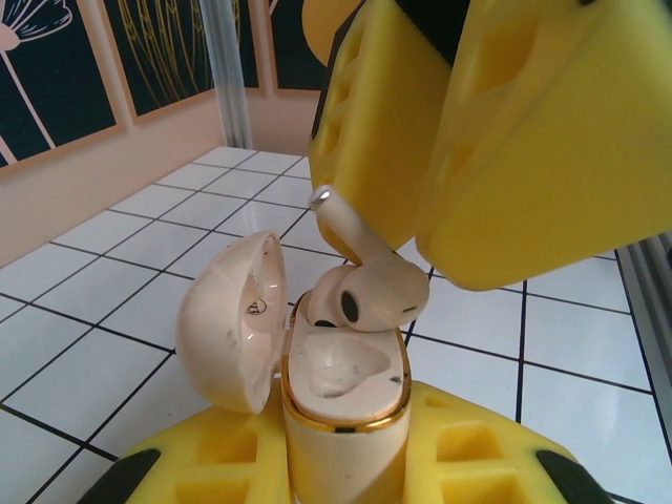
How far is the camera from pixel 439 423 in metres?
0.072

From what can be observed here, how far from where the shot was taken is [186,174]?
740mm

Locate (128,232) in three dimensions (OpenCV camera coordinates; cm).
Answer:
(-28.5, -3.0, 57.4)

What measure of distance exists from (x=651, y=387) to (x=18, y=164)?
710mm

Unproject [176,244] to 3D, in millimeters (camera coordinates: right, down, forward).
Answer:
(-207, -13, 546)

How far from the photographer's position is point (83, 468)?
29.6 centimetres

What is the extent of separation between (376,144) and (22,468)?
0.359 m

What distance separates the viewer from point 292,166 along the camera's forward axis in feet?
2.484

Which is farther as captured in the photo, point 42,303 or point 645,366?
point 42,303

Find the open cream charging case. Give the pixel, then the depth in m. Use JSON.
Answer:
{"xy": [341, 419], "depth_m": 0.062}

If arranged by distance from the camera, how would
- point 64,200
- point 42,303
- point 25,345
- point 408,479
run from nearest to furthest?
1. point 408,479
2. point 25,345
3. point 42,303
4. point 64,200

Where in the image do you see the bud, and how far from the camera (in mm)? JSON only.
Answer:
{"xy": [368, 300], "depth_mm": 78}

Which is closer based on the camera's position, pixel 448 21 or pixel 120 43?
pixel 448 21

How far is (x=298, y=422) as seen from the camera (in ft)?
0.210

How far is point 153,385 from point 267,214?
0.308m

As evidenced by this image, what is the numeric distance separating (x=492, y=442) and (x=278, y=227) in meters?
0.521

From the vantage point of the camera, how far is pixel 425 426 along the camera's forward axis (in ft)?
0.232

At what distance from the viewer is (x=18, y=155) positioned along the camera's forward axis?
0.509m

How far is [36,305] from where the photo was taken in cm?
45.0
